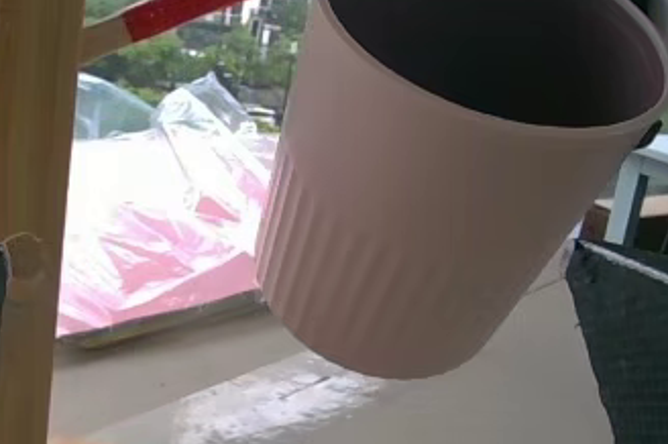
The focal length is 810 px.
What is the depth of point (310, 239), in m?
0.204
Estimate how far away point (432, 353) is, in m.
0.216
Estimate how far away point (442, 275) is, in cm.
19.0
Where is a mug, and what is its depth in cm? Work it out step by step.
Pixel: (408, 216)
Opposite edges: (301, 46), (561, 244)
Apparent size = √((561 - 301)² + (244 - 46)²) = 327 px
Physical size ≈ 7.6 cm
Distance from the camera = focal length × physical size / apparent size = 810 × 7.6 / 327 = 18.8 cm
